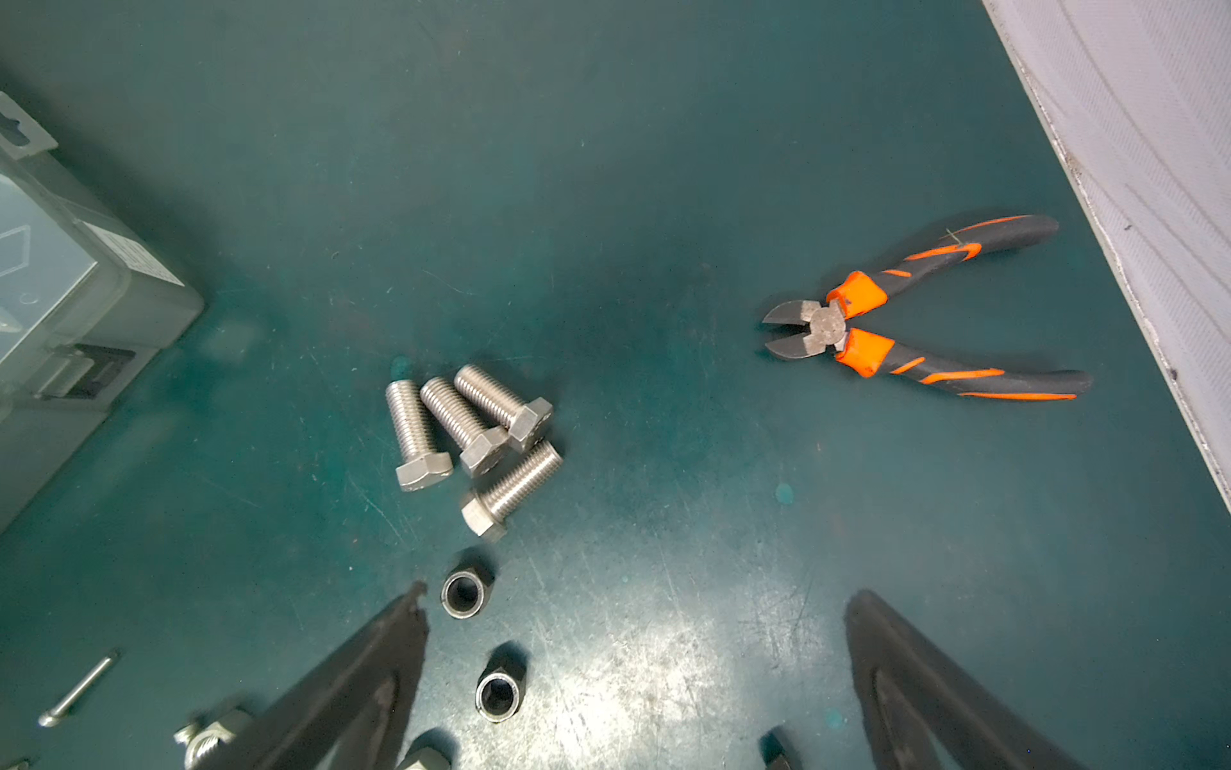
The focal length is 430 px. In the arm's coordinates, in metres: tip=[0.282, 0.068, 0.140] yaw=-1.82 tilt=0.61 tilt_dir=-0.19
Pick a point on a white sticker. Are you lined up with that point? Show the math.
White sticker: pixel (133, 257)
Spot straight below the gripper: (639, 515)
Gap right in the picture ≈ -0.243 m
Gap up in the picture ≈ 0.119 m
Picture right, in the arm's axes = (cos(yaw), sin(yaw)) = (cos(-1.82), sin(-1.82)) = (-0.247, -0.969)
Picture up, in the arm's axes = (-sin(yaw), cos(yaw)) = (0.969, -0.247)
Move = gap right · picture right + gap up · picture up = -0.243 · (-0.247, -0.969) + 0.119 · (0.969, -0.247) = (0.175, 0.206) m
Goal = tip + move = (0.282, 0.068) + (0.175, 0.206) = (0.457, 0.274) m
Length of the move = √(0.175² + 0.206²) = 0.270 m
Lined up (within 0.02 m)? 0.270 ≥ 0.02, so no
